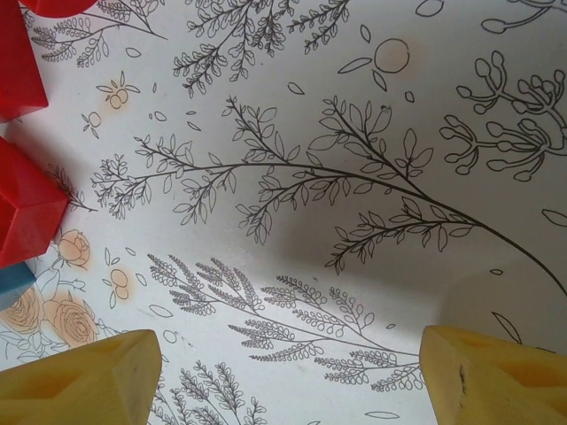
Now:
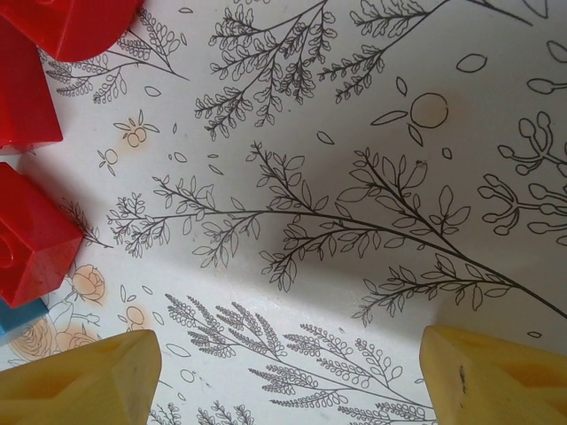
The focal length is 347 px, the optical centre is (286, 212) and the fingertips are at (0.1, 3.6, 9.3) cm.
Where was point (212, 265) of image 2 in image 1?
[191, 221]
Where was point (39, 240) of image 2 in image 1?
[23, 199]
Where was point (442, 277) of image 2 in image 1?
[409, 220]
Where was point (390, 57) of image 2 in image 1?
[354, 6]
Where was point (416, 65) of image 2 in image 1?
[379, 13]
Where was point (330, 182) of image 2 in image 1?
[301, 132]
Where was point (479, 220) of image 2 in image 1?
[442, 160]
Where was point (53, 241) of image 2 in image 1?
[37, 200]
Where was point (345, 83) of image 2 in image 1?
[313, 34]
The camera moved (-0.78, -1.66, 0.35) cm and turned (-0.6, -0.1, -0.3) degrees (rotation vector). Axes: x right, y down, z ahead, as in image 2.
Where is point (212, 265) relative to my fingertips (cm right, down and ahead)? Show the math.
In image 1: (191, 221)
Lens distortion: small
Without the rotation = (191, 221) rotated by (0.6, 0.1, 0.3) degrees = (192, 217)
Disparity in y = 217 − 265 = -48 px
Pixels from centre = 217 − 212 = 5 px
Depth = (focal length × move down − pixels from centre × move ahead) / disparity = (347 × (-1.66) − 5 × 0.35) / (-48) = (-576.02 − 1.75) / (-48) = -577.77 / (-48) = 12.0 cm
Right of the camera = (x − centre x) × depth / focal length = (212 − 286) × 12.0 / 347 = -2.6 cm
Down from the camera = (y − centre y) × depth / focal length = (265 − 212) × 12.0 / 347 = 1.8 cm
From the fingertips = (right, down, depth) − fingertips = (-2.6, 1.8, 12.0) − (0.1, 3.6, 9.3) = (-2.7, -1.8, 2.7) cm
Between the fingers? no
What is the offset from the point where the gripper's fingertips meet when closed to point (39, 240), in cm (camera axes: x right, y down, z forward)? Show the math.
In image 1: (23, 199)
Lens distortion: small
Without the rotation = (23, 199) rotated by (0.6, 0.1, 0.3) degrees = (24, 194)
Disparity in y = 194 − 240 = -46 px
Pixels from centre = 194 − 212 = -18 px
Depth = (focal length × move down − pixels from centre × move ahead) / disparity = (347 × (-1.66) − (-18) × 0.35) / (-46) = (-576.02 − (-6.3)) / (-46) = -569.72 / (-46) = 12.4 cm
Right of the camera = (x − centre x) × depth / focal length = (39 − 286) × 12.4 / 347 = -8.8 cm
Down from the camera = (y − centre y) × depth / focal length = (240 − 212) × 12.4 / 347 = 1.0 cm
From the fingertips = (right, down, depth) − fingertips = (-8.8, 1.0, 12.4) − (0.1, 3.6, 9.3) = (-8.9, -2.6, 3.1) cm
Between the fingers? no
